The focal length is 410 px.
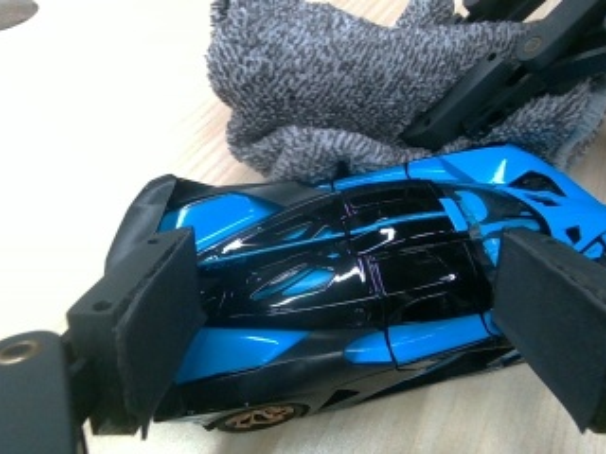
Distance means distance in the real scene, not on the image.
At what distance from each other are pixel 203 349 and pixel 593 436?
0.095 m

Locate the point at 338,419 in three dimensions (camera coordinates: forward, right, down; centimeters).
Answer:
(11.2, 1.0, 5.3)

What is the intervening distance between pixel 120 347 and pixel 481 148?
11.9cm

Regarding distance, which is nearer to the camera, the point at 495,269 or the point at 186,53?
the point at 495,269

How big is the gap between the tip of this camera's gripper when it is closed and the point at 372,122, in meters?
0.048

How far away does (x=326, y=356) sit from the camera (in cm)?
8.5

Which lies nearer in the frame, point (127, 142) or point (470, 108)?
point (470, 108)

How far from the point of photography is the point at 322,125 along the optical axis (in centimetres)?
13.4

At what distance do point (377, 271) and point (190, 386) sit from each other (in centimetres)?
4.6

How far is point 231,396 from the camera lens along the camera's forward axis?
0.081 m

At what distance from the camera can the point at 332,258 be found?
9.4 cm

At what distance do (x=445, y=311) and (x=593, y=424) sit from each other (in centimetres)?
3.3

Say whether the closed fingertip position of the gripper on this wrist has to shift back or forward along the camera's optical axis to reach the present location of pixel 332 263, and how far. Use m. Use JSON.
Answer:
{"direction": "back", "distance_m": 0.020}

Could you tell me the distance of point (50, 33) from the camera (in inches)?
9.86

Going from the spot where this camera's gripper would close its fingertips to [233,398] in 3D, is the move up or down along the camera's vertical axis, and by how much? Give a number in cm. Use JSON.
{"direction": "down", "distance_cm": 2.6}

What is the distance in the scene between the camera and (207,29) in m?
0.248

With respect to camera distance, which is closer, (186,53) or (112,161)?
(112,161)

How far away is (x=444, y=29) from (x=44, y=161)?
0.169 m

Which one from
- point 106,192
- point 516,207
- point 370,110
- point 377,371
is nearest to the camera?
point 377,371

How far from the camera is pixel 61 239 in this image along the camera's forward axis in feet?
0.501

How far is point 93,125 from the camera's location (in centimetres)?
19.4

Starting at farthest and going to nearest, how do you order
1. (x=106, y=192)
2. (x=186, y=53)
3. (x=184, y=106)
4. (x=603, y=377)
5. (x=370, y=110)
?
(x=186, y=53), (x=184, y=106), (x=106, y=192), (x=370, y=110), (x=603, y=377)

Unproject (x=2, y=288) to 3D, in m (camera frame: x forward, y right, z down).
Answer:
(0.140, -0.103, 0.021)

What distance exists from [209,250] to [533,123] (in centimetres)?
11.0

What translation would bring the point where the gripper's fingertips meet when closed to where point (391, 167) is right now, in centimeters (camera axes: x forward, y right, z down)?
(1.6, 1.7, -2.6)

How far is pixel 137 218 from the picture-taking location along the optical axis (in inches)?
4.06

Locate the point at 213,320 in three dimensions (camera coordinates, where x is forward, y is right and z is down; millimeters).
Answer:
(90, -20, 21)
